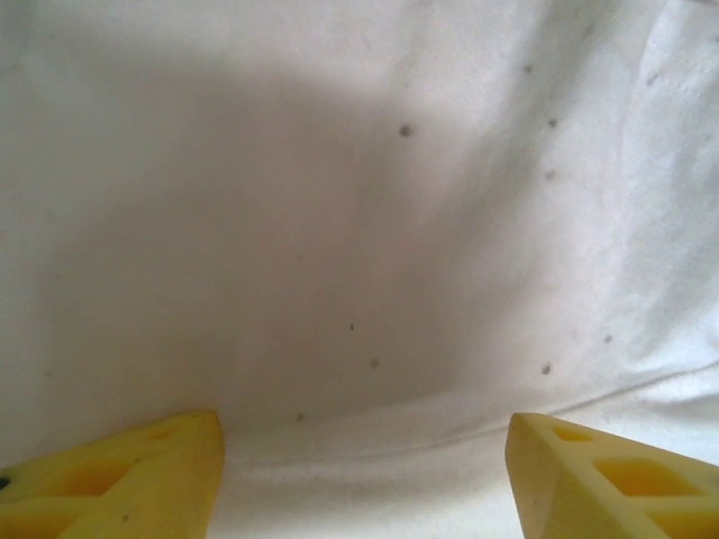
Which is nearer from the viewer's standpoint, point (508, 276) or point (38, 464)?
point (38, 464)

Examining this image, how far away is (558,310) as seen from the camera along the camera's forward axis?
0.370 feet

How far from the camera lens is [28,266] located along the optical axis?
0.084m

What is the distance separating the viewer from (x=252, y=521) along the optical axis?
0.095 m

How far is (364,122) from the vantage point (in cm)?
9.5

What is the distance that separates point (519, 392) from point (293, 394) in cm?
6.0

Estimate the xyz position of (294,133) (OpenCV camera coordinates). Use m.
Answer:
(-0.013, -0.029, 0.093)

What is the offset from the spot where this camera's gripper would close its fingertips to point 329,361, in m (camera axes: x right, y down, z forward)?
(-0.008, -0.014, 0.005)

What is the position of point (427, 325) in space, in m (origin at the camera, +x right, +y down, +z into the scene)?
(0.017, 0.013, 0.107)

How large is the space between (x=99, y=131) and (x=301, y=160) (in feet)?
0.129

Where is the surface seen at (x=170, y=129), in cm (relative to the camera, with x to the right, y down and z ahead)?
(-3.7, -2.8, 8.8)

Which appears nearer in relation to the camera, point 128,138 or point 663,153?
point 128,138

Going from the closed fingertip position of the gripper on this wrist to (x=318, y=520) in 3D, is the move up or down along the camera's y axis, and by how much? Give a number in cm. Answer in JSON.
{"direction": "down", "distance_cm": 2.2}

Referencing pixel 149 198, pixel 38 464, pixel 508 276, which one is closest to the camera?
pixel 38 464

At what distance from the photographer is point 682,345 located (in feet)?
0.395

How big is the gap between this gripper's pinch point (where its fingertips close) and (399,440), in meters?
0.016

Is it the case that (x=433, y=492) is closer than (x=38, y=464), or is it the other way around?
(x=38, y=464)

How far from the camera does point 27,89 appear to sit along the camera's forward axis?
81 mm

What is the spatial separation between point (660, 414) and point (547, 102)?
0.314ft

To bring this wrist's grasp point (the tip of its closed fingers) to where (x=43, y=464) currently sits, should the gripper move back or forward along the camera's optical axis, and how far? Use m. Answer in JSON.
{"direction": "back", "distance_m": 0.025}

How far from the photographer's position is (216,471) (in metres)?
0.091

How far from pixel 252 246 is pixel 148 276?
0.021m

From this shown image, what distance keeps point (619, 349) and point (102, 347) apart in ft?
0.403

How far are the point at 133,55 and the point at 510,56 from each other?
0.078 metres

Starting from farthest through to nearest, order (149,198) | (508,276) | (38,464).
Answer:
(508,276) > (149,198) > (38,464)

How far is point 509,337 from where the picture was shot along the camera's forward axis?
11.3 cm

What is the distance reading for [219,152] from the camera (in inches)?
3.58
